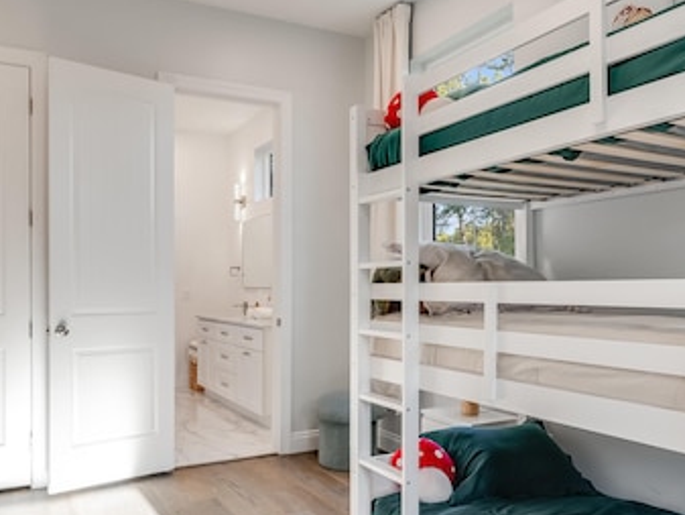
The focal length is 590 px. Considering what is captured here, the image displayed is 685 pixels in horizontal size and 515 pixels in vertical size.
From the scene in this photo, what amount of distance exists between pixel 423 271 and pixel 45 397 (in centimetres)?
216

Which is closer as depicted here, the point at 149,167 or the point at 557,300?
the point at 557,300

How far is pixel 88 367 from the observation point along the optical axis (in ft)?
9.94

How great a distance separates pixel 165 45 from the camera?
3.51 meters

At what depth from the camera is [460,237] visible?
3489mm

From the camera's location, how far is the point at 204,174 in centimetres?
650

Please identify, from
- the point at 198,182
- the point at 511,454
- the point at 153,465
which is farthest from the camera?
the point at 198,182

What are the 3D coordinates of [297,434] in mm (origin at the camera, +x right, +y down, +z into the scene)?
(-306, 1169, 3798)

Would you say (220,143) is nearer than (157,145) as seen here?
No

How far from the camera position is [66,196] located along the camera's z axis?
2.99 metres

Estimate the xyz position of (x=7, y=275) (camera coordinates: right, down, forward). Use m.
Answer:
(-1.78, 0.10, 2.96)

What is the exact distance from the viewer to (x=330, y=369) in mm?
3963

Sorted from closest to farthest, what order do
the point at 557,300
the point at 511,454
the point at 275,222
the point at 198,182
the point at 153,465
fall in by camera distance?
the point at 557,300 < the point at 511,454 < the point at 153,465 < the point at 275,222 < the point at 198,182

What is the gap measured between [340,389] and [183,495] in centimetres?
136

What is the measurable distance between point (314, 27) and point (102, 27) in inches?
53.7

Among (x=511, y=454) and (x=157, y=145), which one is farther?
(x=157, y=145)

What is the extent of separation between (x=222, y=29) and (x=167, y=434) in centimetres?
248

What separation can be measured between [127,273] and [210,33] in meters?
1.58

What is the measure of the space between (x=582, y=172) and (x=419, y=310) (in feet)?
2.42

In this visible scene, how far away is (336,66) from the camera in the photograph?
4092 millimetres

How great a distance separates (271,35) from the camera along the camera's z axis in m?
3.86

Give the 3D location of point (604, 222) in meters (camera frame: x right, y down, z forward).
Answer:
(1.11, -0.14, 2.68)

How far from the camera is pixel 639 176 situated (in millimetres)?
2333
